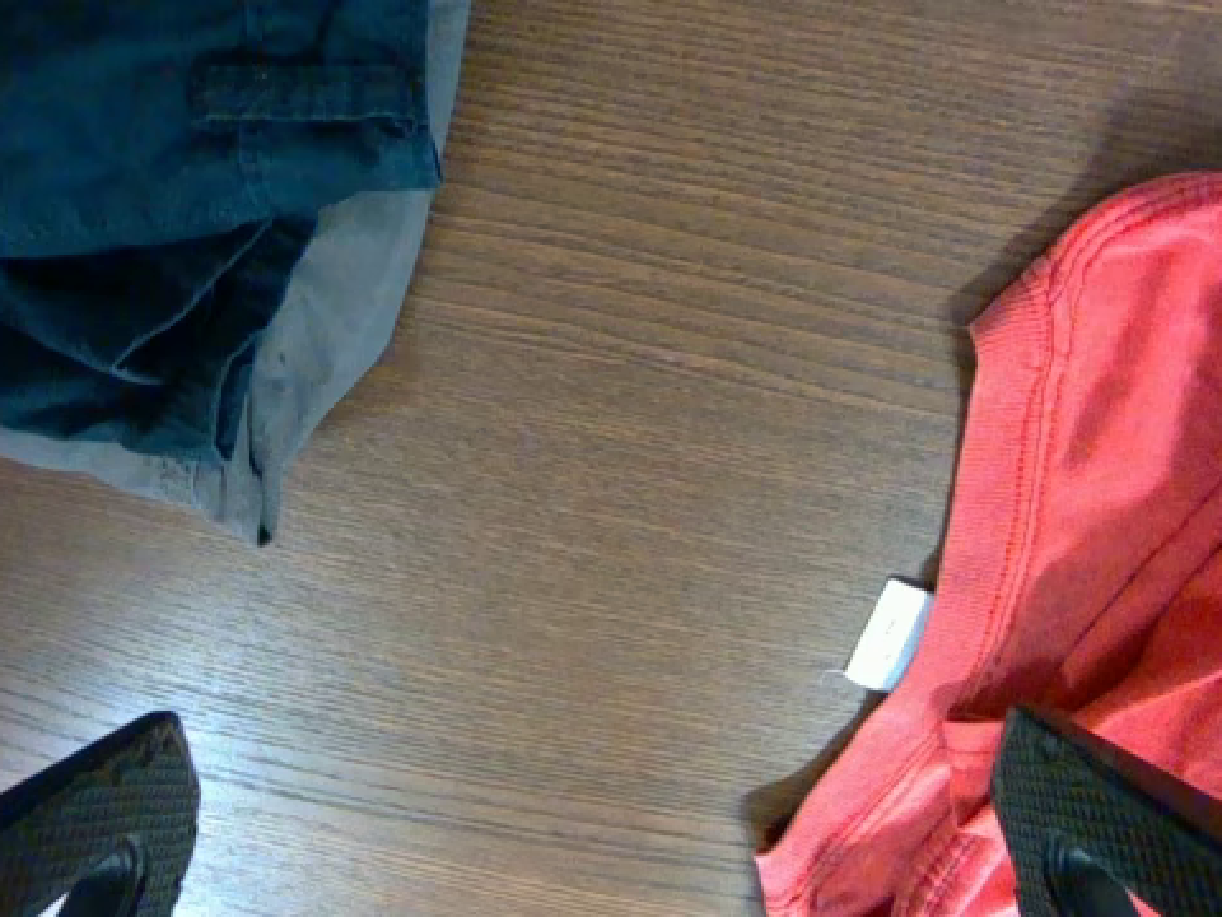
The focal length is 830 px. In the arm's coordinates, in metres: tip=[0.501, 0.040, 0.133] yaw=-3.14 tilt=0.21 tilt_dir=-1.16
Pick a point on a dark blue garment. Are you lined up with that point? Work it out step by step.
Dark blue garment: pixel (70, 161)
Going straight down, the gripper lands at: (642, 452)
Offset right in the image ~ -0.119 m
Offset up in the image ~ 0.072 m
Image right, in the arm's axes = (cos(yaw), sin(yaw)) = (cos(-3.14), sin(-3.14)) = (-1.000, -0.002)
Image up, in the arm's axes = (-sin(yaw), cos(yaw)) = (0.002, -1.000)
Move = offset right * image right + offset up * image up = -0.119 * (-1.000, -0.002) + 0.072 * (0.002, -1.000) = (0.119, -0.072) m
New position = tip + move = (0.501, 0.040) + (0.119, -0.072) = (0.620, -0.032) m
Distance to move = sqrt(0.119**2 + (-0.072)**2) = 0.139 m
Lined up (within 0.02 m)? 0.139 >= 0.02, so no
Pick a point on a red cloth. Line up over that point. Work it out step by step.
Red cloth: pixel (1177, 576)
Going straight down, the gripper lands at: (642, 452)
Offset right in the image ~ 0.144 m
Offset up in the image ~ -0.028 m
Image right, in the arm's axes = (cos(yaw), sin(yaw)) = (cos(-3.14), sin(-3.14)) = (-1.000, -0.002)
Image up, in the arm's axes = (-sin(yaw), cos(yaw)) = (0.002, -1.000)
Move = offset right * image right + offset up * image up = 0.144 * (-1.000, -0.002) + (-0.028) * (0.002, -1.000) = (-0.144, 0.028) m
New position = tip + move = (0.501, 0.040) + (-0.144, 0.028) = (0.357, 0.068) m
Distance to move = sqrt((-0.144)**2 + 0.028**2) = 0.147 m
Lined up to begin with (within 0.02 m)? 0.147 >= 0.02, so no
